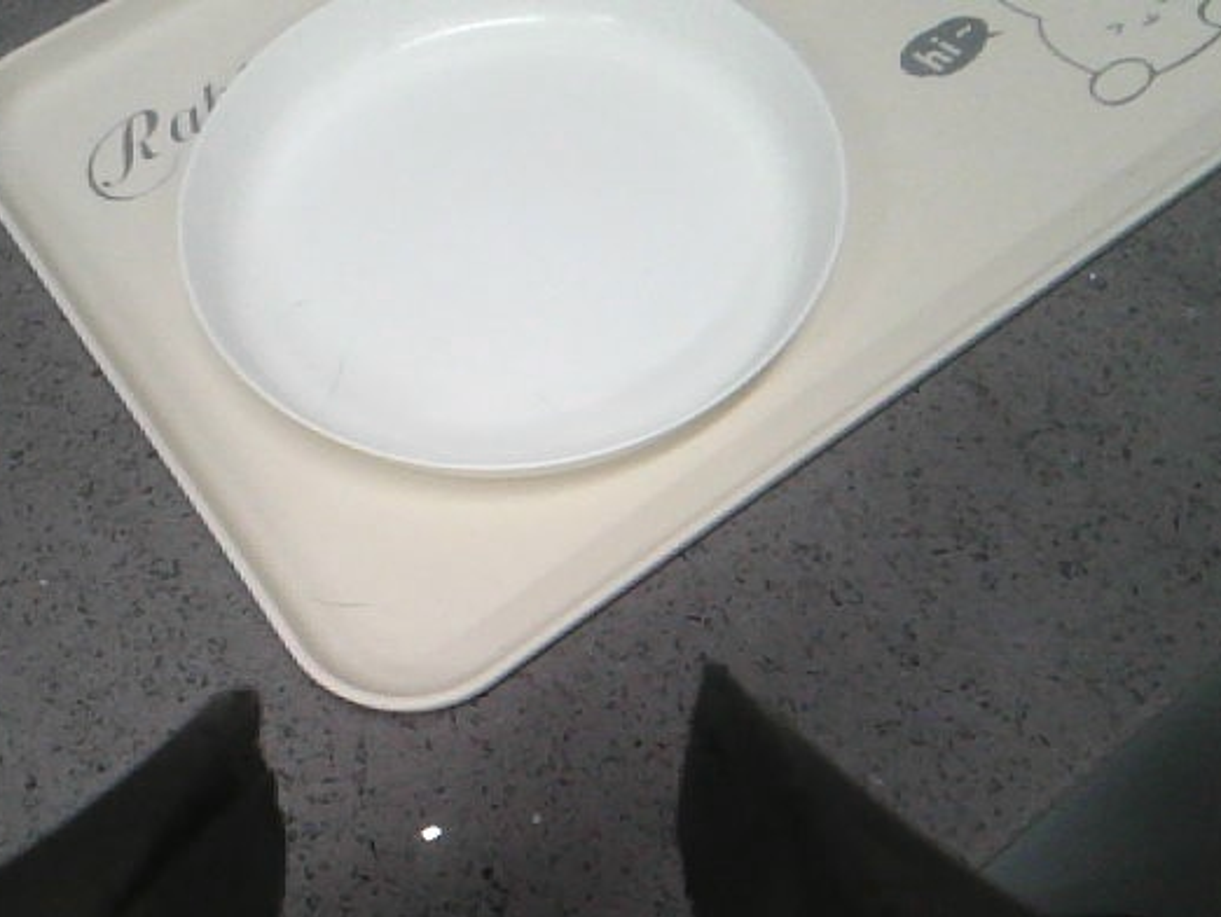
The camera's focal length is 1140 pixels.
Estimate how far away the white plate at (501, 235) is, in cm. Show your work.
Physical span ≈ 17.9 cm
Edge pixels: (181, 236), (838, 236)
Span in the image = 838 − 181 = 657 px
Depth = focal length × physical span / span in the image = 1140 × 17.9 / 657 = 31.1 cm
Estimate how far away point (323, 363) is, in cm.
31.6
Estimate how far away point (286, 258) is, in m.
0.335
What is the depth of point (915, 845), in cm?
8.7
